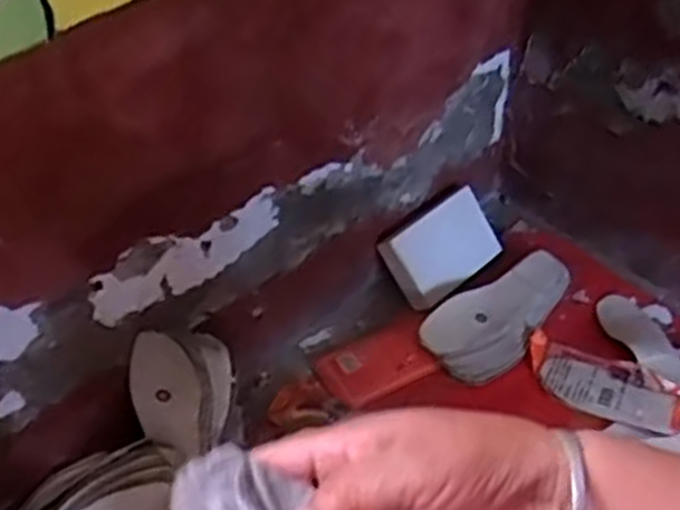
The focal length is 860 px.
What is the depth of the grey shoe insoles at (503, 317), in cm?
111.2
